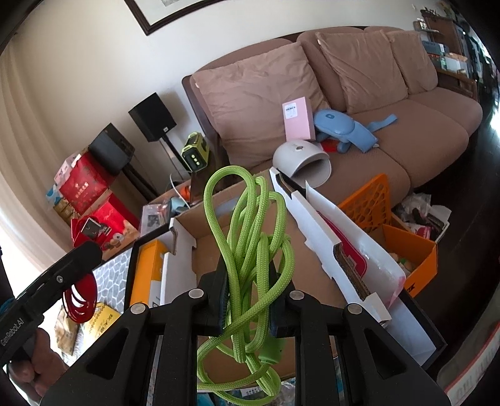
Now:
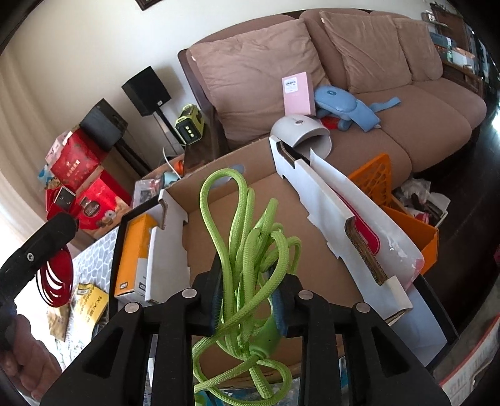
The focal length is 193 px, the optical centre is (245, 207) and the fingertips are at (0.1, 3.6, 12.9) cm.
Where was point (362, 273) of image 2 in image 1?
[350, 291]
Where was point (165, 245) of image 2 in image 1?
[176, 269]
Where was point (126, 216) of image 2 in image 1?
[137, 242]
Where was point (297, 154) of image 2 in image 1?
[294, 184]
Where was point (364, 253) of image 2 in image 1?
[351, 274]
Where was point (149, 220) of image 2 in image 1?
[160, 246]
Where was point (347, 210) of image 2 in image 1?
[334, 238]
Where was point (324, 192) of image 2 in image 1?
[316, 221]
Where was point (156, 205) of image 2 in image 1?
[166, 232]
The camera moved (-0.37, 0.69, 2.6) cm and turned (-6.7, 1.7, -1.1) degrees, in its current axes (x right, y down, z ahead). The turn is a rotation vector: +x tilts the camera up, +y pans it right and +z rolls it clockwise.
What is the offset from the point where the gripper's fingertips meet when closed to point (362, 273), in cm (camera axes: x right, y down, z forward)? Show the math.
In image 1: (350, 291)
Lens distortion: significant, but it mostly cancels in the depth
With the camera's turn undone = (350, 291) rotated by (6.7, -1.7, 1.1) degrees = (337, 266)
Shift in x = 337 - 362 = -25 px
Pixels from centre = 337 - 245 = 92 px
Depth = (focal length * move right - pixels from centre * move ahead) / shift = (193 * (-0.37) - 92 * 2.6) / (-25) = (-71.41 - 239.2) / (-25) = -310.61 / (-25) = 12.4 cm
Right of the camera ≈ 9.1 cm
Down from the camera ≈ 5.1 cm
Offset = (right, down, depth) - fingertips = (9.1, 5.1, 12.4) - (0.1, 3.6, 12.9) = (9.0, 1.5, -0.5) cm
Between the fingers? no
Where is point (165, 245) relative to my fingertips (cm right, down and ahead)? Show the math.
In image 1: (176, 269)
Lens distortion: small
With the camera's turn undone = (176, 269) rotated by (6.7, -1.7, 1.1) degrees = (171, 244)
Shift in x = 171 - 165 = 6 px, too small to triangulate
Depth ≈ 20.8 cm
Right of the camera ≈ -9.2 cm
Down from the camera ≈ 4.4 cm
Offset = (right, down, depth) - fingertips = (-9.2, 4.4, 20.8) - (0.1, 3.6, 12.9) = (-9.3, 0.8, 7.9) cm
Between the fingers? no
